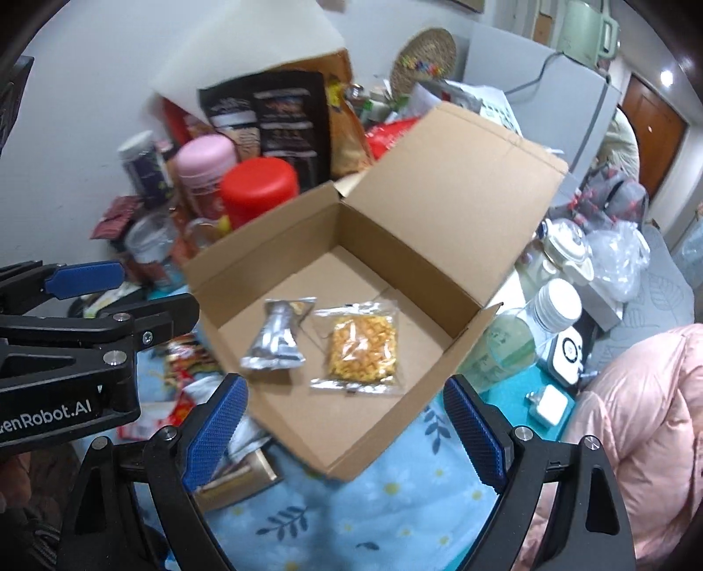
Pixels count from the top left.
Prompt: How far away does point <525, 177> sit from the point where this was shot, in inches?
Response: Estimated at 10.7 in.

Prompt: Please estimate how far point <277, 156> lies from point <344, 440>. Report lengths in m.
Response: 0.418 m or so.

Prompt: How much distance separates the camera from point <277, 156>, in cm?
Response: It's roughly 38.3 cm from the lens.

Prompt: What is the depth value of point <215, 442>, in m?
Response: Looks like 0.077 m.

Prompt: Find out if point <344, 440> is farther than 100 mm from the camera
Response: Yes.

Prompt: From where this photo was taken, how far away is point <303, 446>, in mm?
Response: The camera is 249 mm from point <303, 446>.

